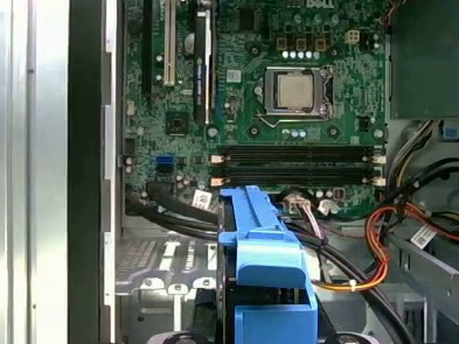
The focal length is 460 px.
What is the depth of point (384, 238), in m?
0.424
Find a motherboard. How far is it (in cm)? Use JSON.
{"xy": [256, 70], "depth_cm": 43.2}
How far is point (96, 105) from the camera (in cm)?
27.1
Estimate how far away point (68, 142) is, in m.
0.269
